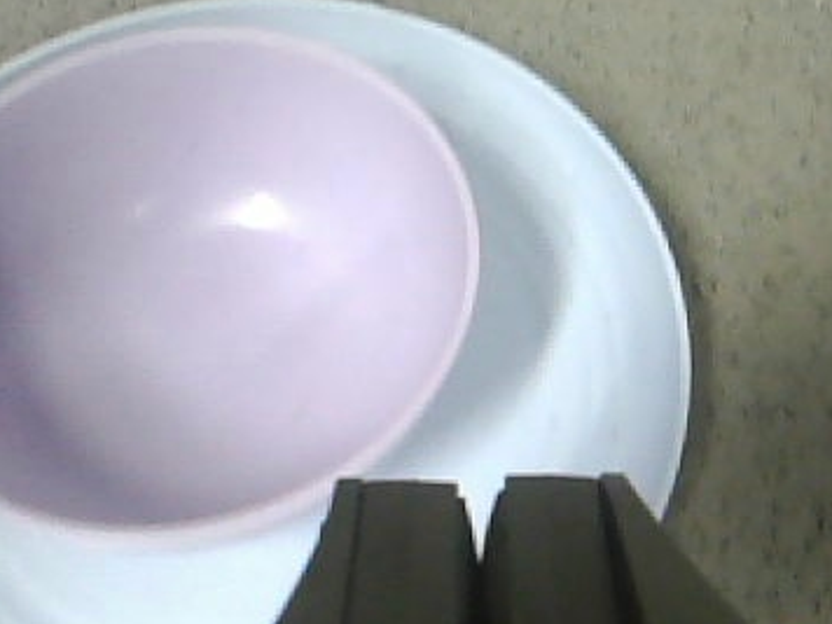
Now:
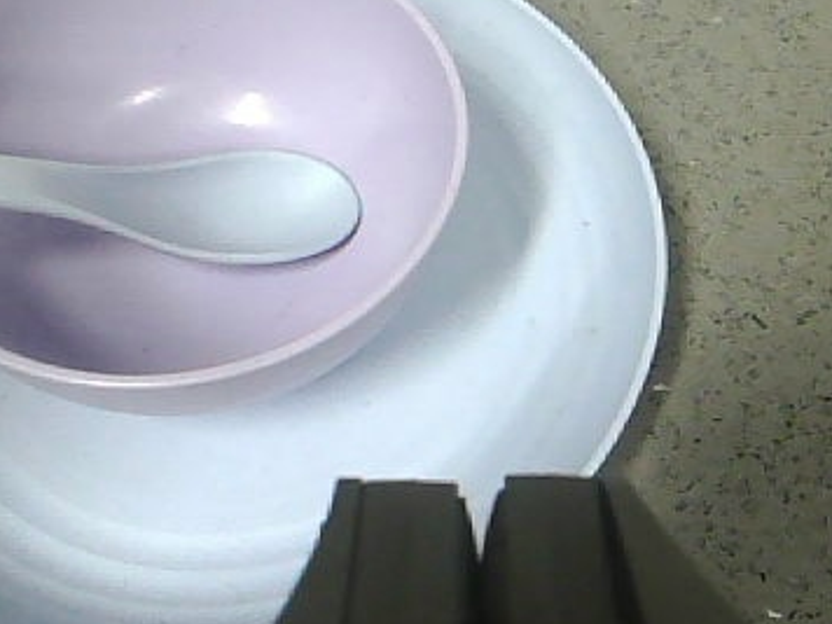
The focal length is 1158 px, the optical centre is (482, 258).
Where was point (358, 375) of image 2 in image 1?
hidden
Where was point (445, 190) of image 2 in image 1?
[457, 320]
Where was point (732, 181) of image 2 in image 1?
[761, 257]
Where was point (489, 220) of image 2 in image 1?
[509, 315]
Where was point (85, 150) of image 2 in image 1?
[95, 252]
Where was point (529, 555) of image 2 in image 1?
on the gripper
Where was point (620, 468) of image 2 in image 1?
hidden
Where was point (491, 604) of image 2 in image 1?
on the gripper
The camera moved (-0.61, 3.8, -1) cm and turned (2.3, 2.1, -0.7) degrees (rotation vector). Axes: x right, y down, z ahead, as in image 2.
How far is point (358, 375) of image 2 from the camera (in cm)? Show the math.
In image 1: hidden, so can't triangulate
Estimated depth: about 29.2 cm
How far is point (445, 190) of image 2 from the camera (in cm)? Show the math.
In image 1: (457, 320)
Lens distortion: small
Without the rotation = (457, 320) rotated by (-2.3, -2.1, 0.7) degrees = (413, 366)
Shift in y = 366 - 190 = 176 px
Pixels from centre = 366 - 258 = 108 px
Depth = (focal length * move down - pixels from centre * move ahead) / shift = (1158 * 3.8 - 108 * (-1)) / 176 = (4400.4 - (-108)) / 176 = 4508.4 / 176 = 25.6 cm
